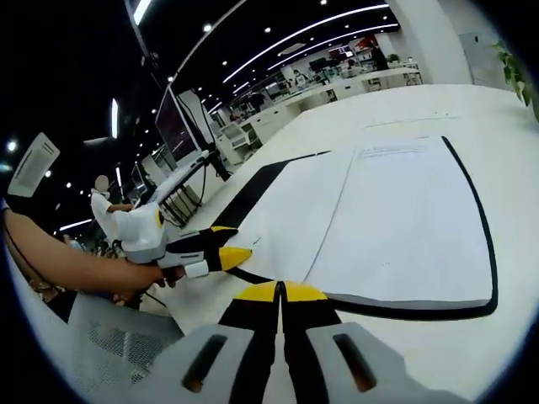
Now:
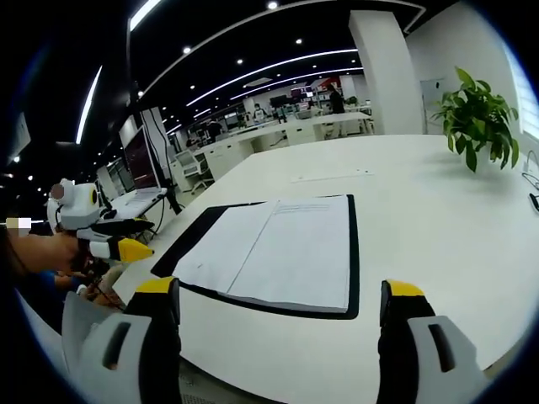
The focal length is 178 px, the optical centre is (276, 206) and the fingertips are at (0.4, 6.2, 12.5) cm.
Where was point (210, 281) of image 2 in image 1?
[274, 265]
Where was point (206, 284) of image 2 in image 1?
[268, 270]
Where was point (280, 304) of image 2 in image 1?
[403, 302]
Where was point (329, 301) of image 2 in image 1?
[471, 293]
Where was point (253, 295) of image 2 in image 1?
[354, 292]
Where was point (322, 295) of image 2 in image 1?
[463, 284]
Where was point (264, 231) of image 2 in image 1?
[347, 181]
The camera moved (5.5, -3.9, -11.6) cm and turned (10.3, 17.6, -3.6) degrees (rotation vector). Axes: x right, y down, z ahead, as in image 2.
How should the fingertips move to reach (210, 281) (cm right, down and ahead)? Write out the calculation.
In image 1: (274, 265)
Lens distortion: too large to triangulate
Depth by eye: about 29.6 cm
Right of the camera: about -12.3 cm
Down from the camera: about 14.1 cm
Offset = (right, down, depth) - fingertips = (-12.3, 14.1, 29.6) - (0.4, 6.2, 12.5) = (-12.7, 7.9, 17.1) cm
Between the fingers? no
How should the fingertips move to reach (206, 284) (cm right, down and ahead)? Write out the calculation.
In image 1: (268, 270)
Lens distortion: too large to triangulate
Depth by eye: about 29.3 cm
Right of the camera: about -13.1 cm
Down from the camera: about 14.6 cm
Offset = (right, down, depth) - fingertips = (-13.1, 14.6, 29.3) - (0.4, 6.2, 12.5) = (-13.5, 8.4, 16.8) cm
Between the fingers? no
